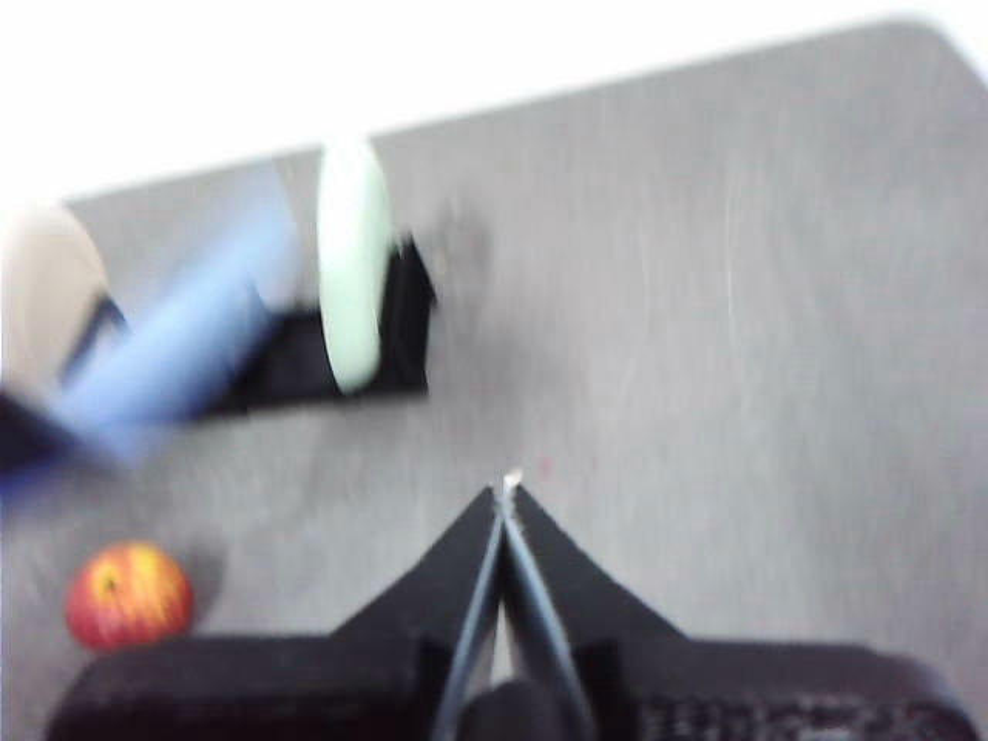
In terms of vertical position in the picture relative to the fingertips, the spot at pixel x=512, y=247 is further up.
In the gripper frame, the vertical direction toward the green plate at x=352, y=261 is down.
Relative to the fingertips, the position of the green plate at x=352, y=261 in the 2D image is higher.
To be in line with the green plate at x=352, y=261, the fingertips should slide 10cm to the left.
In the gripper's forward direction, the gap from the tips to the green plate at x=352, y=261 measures 35cm.
